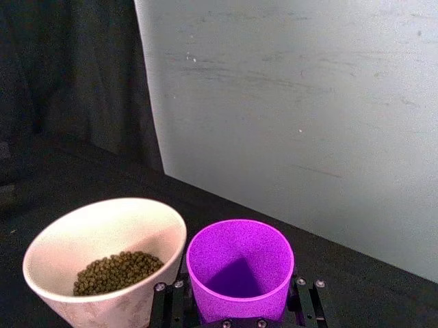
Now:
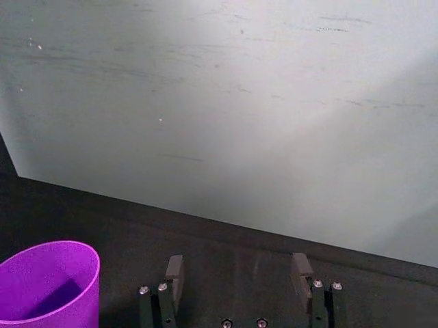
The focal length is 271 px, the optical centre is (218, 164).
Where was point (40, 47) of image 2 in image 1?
[194, 60]
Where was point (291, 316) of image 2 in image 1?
out of view
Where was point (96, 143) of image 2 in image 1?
[232, 148]
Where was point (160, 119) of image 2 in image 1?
[300, 130]
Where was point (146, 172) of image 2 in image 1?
[276, 181]
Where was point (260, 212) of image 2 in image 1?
[408, 245]
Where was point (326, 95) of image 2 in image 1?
out of view
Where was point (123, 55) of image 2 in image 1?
[270, 64]
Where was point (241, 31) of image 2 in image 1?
[418, 34]
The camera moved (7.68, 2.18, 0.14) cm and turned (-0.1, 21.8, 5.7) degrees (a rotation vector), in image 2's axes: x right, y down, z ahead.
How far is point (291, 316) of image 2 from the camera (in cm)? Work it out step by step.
Match in image 1: out of view, so can't triangulate
Depth by eye ≈ 25.3 cm
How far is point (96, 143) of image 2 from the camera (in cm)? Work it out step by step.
Match in image 1: (232, 148)
Lens distortion: small
Corrected for the turn = (232, 148) rotated by (0.1, -21.8, -5.7) degrees = (124, 151)
Parallax in x = 124 - 96 = 28 px
Pixels from centre = 124 - 218 = -94 px
Depth = (focal length × move right - pixels from centre × move ahead) / parallax = (271 × 7.68 - (-94) × 0.14) / 28 = (2081.28 - (-13.16)) / 28 = 2094.44 / 28 = 74.8 cm
